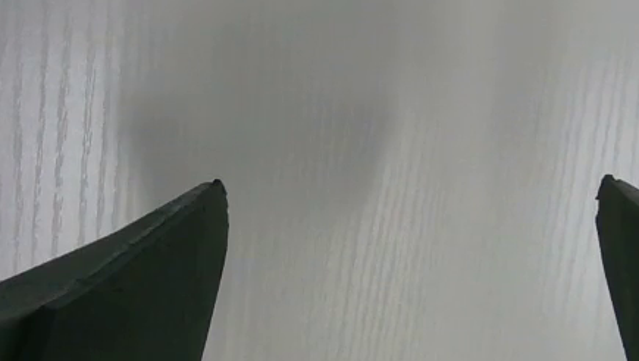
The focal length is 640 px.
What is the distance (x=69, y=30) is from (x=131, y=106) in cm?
2.8

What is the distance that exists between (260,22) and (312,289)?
93 millimetres

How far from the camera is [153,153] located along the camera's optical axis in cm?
21.1

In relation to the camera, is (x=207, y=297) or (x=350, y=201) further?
(x=350, y=201)

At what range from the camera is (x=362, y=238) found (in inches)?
9.00

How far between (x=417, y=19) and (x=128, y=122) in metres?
0.100

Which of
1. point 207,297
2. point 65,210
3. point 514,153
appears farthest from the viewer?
point 514,153

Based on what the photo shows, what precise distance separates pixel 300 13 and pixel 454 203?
8.8cm

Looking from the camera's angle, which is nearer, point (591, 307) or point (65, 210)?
point (65, 210)

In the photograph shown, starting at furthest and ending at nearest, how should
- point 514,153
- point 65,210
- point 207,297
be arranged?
point 514,153 → point 65,210 → point 207,297

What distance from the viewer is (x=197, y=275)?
135 mm

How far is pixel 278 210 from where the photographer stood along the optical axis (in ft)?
0.727

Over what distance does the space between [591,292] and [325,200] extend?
11.7cm

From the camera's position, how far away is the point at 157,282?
11.5cm

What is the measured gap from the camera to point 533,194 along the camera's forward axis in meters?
0.237

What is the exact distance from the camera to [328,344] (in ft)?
0.767

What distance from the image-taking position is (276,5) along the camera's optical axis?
0.685 feet

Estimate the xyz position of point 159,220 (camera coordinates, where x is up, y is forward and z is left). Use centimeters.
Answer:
(-0.7, 12.3, 2.8)

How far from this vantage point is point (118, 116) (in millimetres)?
208

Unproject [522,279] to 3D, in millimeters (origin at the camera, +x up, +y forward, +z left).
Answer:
(-39, 243, -79)

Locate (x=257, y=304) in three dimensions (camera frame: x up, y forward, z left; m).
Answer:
(-0.042, 0.226, 0.020)

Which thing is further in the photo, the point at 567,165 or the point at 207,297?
the point at 567,165

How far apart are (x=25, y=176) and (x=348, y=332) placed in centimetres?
11.6
